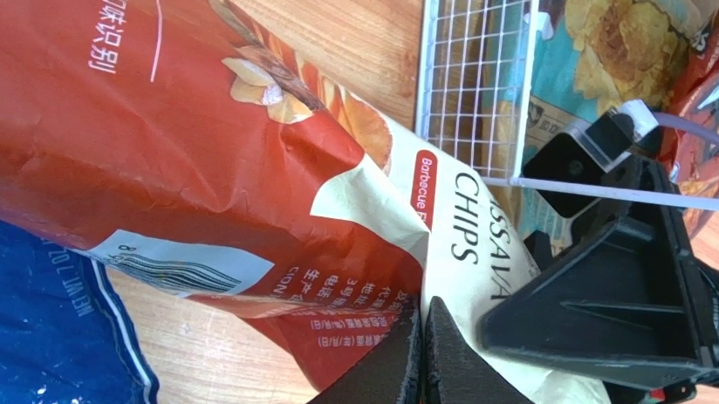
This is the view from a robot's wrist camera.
Ranking the surface at (291, 362) and the surface at (702, 251) by distance from the camera, which comes out farther? Answer in JSON. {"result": "surface at (702, 251)"}
If I drew a straight line from the surface at (291, 362) to the surface at (51, 149), how long would it be (centimetres)? Answer in JSON. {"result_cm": 22.2}
I wonder if the surface at (51, 149) is further away from the camera than the surface at (625, 228). Answer in JSON. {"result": false}
Out of the surface at (360, 23) and the surface at (414, 345), which one is the farther away? Answer in JSON. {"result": "surface at (360, 23)"}
